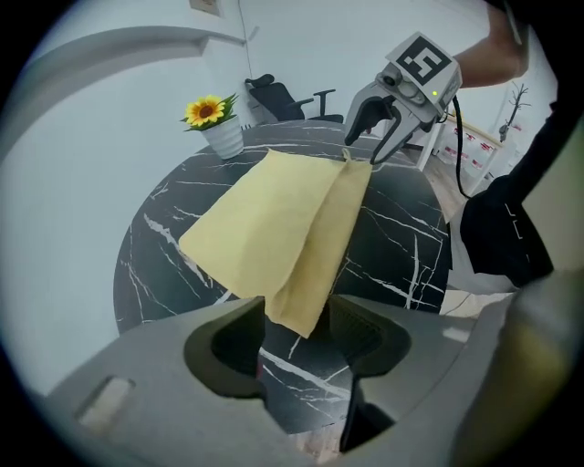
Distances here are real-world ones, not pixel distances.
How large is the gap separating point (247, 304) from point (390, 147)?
0.810ft

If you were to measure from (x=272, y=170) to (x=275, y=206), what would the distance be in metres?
0.105

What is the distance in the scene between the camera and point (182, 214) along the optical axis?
237 mm

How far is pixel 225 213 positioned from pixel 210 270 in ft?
0.315

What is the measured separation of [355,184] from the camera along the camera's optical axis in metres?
0.207

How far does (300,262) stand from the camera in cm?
15.1

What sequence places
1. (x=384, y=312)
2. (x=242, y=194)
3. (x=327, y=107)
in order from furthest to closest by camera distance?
(x=327, y=107) → (x=242, y=194) → (x=384, y=312)

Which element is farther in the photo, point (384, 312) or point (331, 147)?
point (331, 147)

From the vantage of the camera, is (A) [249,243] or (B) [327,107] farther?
(B) [327,107]

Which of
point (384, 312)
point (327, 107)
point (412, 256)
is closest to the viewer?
point (384, 312)

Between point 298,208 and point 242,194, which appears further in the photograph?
point 242,194

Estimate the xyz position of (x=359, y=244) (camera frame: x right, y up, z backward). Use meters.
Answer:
(0.076, -0.017, -0.152)

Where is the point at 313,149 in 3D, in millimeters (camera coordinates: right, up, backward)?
(45, 189, -292)

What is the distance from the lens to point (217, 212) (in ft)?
0.715

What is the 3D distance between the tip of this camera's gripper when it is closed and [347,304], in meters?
0.045

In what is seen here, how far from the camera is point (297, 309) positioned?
4.87 inches

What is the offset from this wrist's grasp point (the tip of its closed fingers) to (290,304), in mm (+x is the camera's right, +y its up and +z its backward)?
(-12, -21, -18)

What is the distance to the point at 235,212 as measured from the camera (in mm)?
211

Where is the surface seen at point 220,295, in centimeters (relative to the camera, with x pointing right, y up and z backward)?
(-8.6, -7.6, -14.1)

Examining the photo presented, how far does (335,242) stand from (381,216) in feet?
0.254

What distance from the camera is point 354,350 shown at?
6.2 cm

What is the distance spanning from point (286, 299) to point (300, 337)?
0.039m

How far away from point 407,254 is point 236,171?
13.57 inches

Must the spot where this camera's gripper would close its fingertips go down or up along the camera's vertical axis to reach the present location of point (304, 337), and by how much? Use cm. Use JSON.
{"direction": "down", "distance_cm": 4.7}

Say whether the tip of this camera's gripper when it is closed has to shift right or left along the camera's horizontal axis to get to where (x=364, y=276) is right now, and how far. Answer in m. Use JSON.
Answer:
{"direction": "right", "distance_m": 0.066}

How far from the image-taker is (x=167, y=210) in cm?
26.0

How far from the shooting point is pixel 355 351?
0.061 metres
